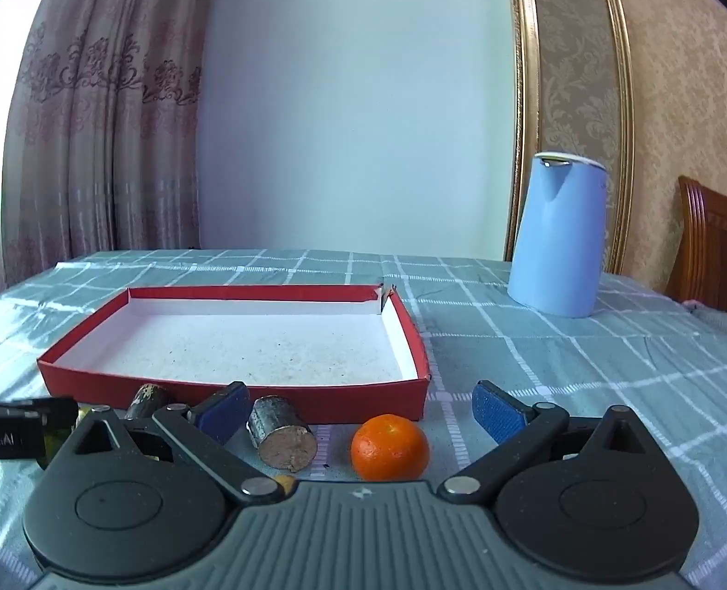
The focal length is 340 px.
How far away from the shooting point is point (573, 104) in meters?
0.789

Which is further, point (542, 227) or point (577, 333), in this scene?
point (542, 227)

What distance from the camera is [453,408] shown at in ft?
0.805

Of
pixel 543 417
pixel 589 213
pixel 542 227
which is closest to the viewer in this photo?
pixel 543 417

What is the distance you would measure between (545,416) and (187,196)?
151.9 cm

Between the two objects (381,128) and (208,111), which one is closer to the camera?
(381,128)

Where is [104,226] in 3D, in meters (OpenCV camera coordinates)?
(-0.833, -0.225, 0.872)

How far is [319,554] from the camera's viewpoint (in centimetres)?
4.0

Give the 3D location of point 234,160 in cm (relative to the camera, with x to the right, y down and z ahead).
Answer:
(-51.0, -53.4, 123.5)

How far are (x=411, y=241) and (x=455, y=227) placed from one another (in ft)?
0.520

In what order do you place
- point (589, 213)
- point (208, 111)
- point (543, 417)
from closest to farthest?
point (543, 417)
point (589, 213)
point (208, 111)

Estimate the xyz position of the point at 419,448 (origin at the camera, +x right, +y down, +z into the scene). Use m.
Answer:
(0.030, 0.082, 0.172)

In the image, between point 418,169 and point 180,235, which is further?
point 180,235

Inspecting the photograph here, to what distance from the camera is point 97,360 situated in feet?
0.840

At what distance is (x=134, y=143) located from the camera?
902 mm

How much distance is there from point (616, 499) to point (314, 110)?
129.1cm

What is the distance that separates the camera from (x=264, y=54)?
3.505 ft

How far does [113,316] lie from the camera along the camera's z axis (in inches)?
12.39

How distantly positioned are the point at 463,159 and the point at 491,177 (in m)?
0.105

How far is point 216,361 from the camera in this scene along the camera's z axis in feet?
0.934

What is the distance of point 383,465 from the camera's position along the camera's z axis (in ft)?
0.542

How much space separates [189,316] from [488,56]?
45.58 inches

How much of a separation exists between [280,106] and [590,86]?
107.3 cm
